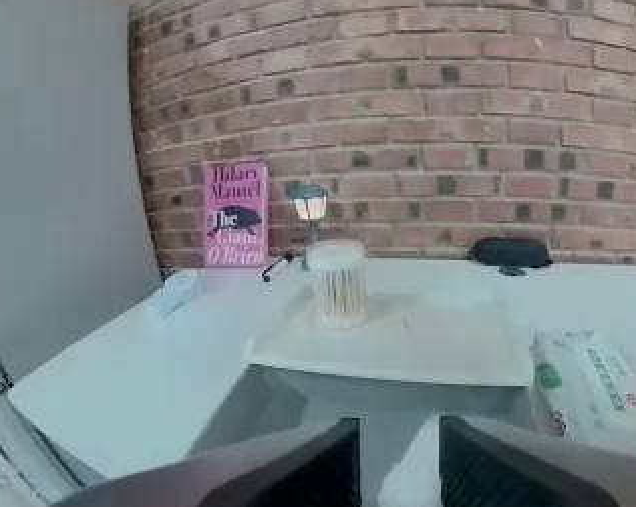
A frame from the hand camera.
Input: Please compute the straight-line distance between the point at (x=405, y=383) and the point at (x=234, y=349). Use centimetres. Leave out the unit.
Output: 26.3
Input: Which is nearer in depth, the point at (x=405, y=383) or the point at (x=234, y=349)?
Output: point at (x=405, y=383)
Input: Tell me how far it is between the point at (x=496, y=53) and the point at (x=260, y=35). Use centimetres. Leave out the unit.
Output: 52.2
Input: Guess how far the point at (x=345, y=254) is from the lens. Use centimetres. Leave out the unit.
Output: 27.8
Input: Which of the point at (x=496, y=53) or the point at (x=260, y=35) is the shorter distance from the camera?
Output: point at (x=496, y=53)
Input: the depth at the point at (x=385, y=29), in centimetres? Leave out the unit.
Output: 55.6
